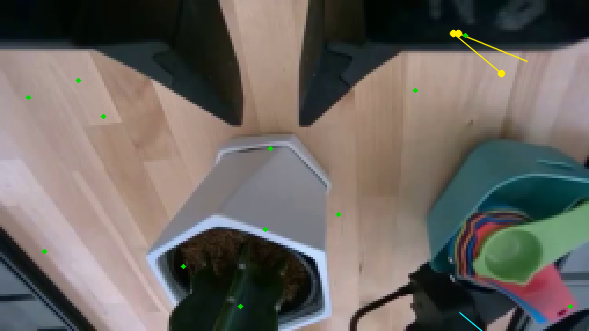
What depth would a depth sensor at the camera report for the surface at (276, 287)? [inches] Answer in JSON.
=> {"result_in": 8.3}
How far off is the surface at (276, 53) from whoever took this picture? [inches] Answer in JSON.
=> {"result_in": 10.3}
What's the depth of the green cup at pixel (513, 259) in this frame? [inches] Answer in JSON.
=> {"result_in": 10.0}
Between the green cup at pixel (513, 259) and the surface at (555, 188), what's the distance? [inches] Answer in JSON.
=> {"result_in": 3.8}
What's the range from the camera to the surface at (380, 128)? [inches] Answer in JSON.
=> {"result_in": 11.6}
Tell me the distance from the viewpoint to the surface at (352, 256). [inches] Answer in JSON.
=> {"result_in": 15.7}
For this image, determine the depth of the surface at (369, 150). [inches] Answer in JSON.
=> {"result_in": 12.2}
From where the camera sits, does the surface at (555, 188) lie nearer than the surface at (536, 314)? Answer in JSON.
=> {"result": false}
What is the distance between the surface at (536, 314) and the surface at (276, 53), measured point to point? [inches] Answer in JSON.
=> {"result_in": 12.3}
